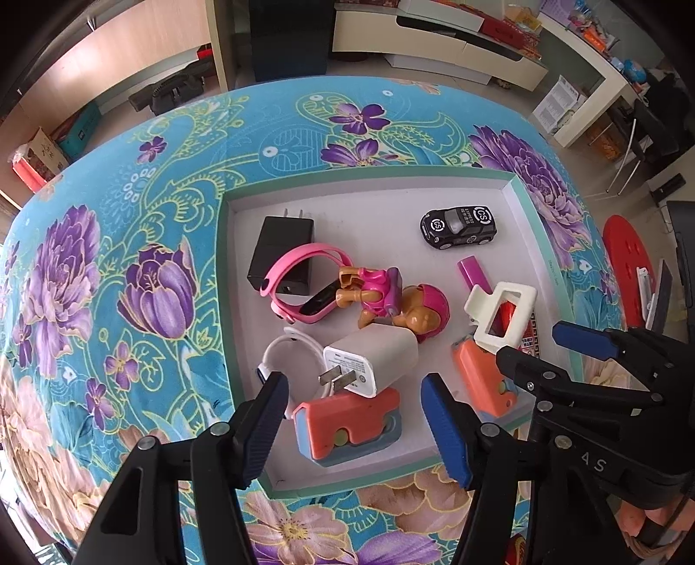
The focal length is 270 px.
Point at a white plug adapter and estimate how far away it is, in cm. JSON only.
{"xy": [380, 353], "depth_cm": 14.2}
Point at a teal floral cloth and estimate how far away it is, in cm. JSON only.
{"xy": [141, 287], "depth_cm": 18.2}
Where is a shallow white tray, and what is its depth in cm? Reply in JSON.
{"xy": [370, 218], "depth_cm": 21.6}
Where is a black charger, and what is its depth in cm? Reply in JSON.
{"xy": [283, 234], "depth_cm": 17.7}
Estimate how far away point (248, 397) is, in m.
0.17
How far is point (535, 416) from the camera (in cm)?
8.3
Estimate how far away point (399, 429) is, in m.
0.17
